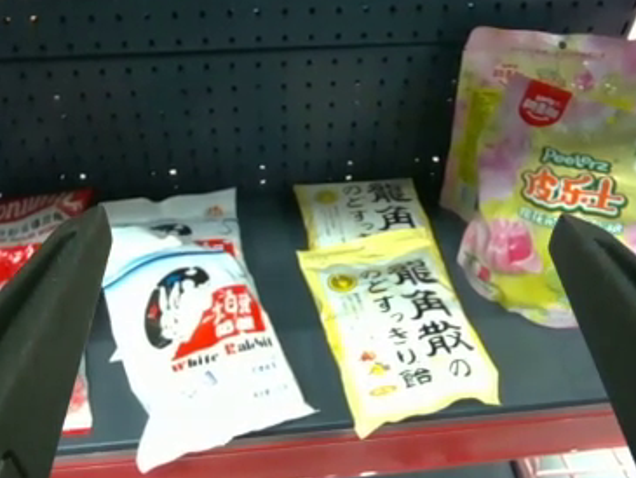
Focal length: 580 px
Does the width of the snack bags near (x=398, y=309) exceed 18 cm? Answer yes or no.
no
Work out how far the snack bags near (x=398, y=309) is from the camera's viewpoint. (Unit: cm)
42.9 cm
